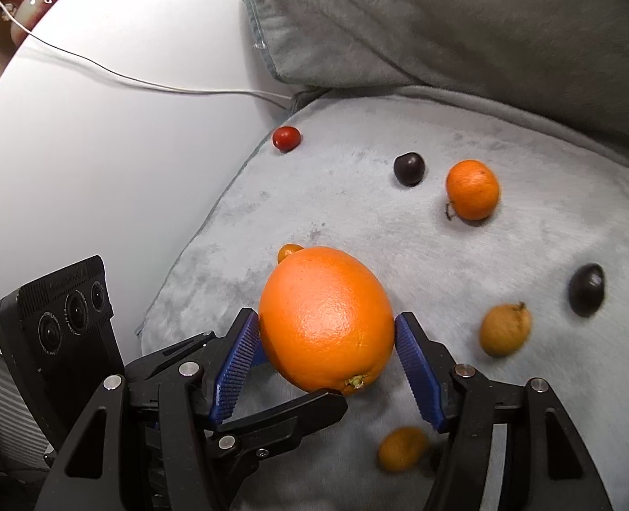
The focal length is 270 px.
Checking the point at (469, 112) against the brownish loquat-like fruit at (505, 330), the one with less depth is the brownish loquat-like fruit at (505, 330).
The brownish loquat-like fruit at (505, 330) and the point at (469, 112) are 19 centimeters apart.
The point at (253, 16) lies at roughly 23 centimeters from the camera.
The point at (245, 449) appears at a camera distance of 8 centimeters.
The range from the camera to the point at (465, 187) is 14 centimeters.
Measured from the camera, the point at (98, 312) is 12 centimeters away.
Relative to the camera, the point at (399, 288) sits at a depth of 16 centimeters.
